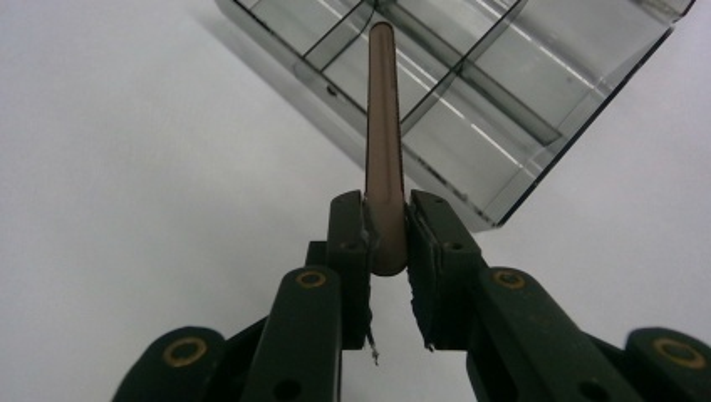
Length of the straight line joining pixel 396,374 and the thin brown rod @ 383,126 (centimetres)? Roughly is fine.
13 centimetres.
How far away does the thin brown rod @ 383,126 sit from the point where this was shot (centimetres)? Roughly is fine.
10 centimetres.
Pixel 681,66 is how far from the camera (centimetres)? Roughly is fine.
20 centimetres.
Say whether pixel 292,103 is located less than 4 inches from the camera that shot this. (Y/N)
N.
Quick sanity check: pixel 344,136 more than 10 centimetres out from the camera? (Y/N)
Y.
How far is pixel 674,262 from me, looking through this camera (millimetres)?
183 millimetres.
